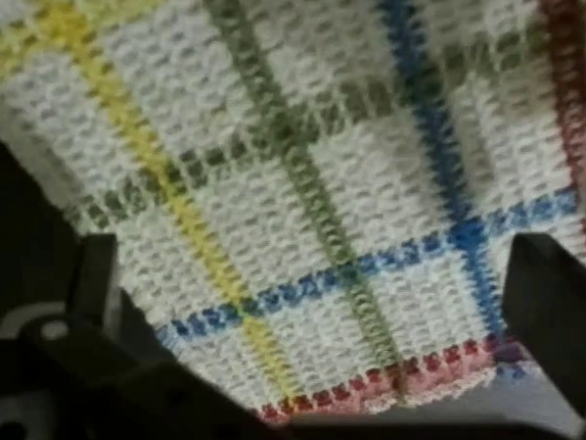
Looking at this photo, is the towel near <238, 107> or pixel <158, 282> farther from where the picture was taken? Pixel <158, 282>.
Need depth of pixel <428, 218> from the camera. 172 mm.
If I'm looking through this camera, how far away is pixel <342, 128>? 154 mm.
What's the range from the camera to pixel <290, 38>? 140 mm.
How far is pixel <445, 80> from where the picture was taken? 151 mm.
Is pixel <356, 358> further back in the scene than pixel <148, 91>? Yep.
